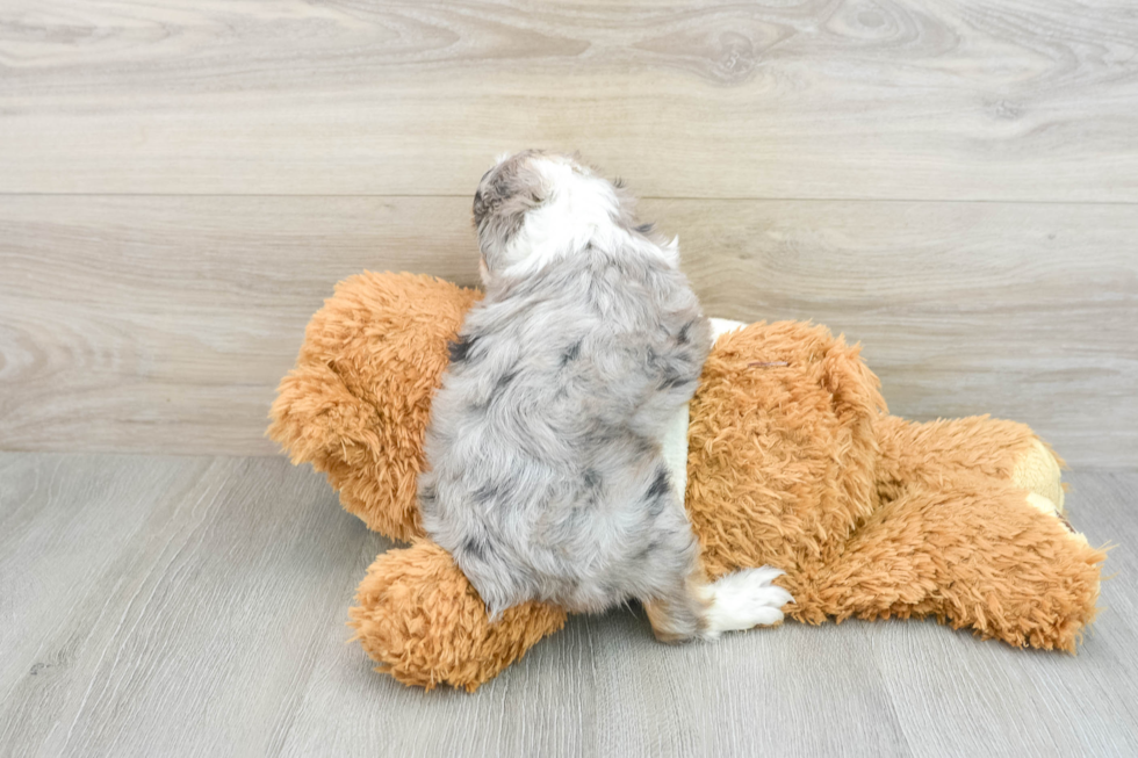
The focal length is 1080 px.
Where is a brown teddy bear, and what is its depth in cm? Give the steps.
Pixel: (744, 488)
Edges: (274, 435), (1099, 551)
Size in the image = √((1099 - 274)² + (551 - 435)²) = 833 px
True size ≈ 45.1 cm
Depth = focal length · true size / size in the image = 1080 · 45.1 / 833 = 58.5 cm
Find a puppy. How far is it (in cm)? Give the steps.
Pixel: (576, 412)
Edges: (531, 151), (607, 607)
Size in the image = √((607 - 531)² + (607 - 151)²) = 462 px
True size ≈ 23.4 cm
Depth = focal length · true size / size in the image = 1080 · 23.4 / 462 = 54.7 cm
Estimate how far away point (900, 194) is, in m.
0.667
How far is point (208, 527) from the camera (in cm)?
68.8
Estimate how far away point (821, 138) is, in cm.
65.6
